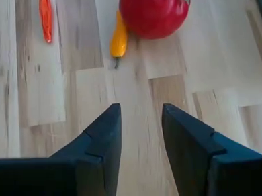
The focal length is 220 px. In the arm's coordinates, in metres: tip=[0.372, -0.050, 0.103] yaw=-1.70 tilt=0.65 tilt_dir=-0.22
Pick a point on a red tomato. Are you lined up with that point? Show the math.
Red tomato: at (154, 0)
Spot straight below the gripper: (127, 126)
Offset right in the picture ~ 0.017 m
Offset up in the picture ~ 0.101 m
Picture right, in the arm's axes = (cos(yaw), sin(yaw)) = (cos(-1.70), sin(-1.70)) = (-0.129, -0.992)
Picture up, in the arm's axes = (-sin(yaw), cos(yaw)) = (0.992, -0.129)
Move = offset right * picture right + offset up * picture up = 0.017 * (-0.129, -0.992) + 0.101 * (0.992, -0.129) = (0.098, -0.030) m
Target = tip + move = (0.372, -0.050) + (0.098, -0.030) = (0.470, -0.080) m
Length of the move = sqrt(0.098**2 + (-0.030)**2) = 0.102 m
Lined up (within 0.02 m)? 0.102 >= 0.02, so no
